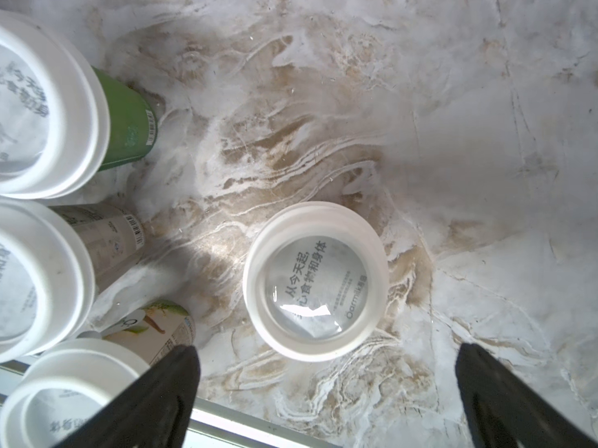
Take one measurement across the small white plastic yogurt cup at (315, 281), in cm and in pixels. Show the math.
Real size ≈ 6.8 cm
Edges: (243, 281), (388, 281)
Size in the image = 388 − 243 = 145 px
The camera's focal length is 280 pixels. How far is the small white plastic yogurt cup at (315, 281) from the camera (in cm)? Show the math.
Distance from the camera = focal length × real size / size in the image = 280 × 6.8 / 145 = 13.1 cm
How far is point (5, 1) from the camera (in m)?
0.172
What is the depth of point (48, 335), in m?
0.125
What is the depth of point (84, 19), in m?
0.175
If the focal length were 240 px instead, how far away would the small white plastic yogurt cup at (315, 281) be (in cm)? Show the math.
Distance from the camera = focal length × real size / size in the image = 240 × 6.8 / 145 = 11.3 cm
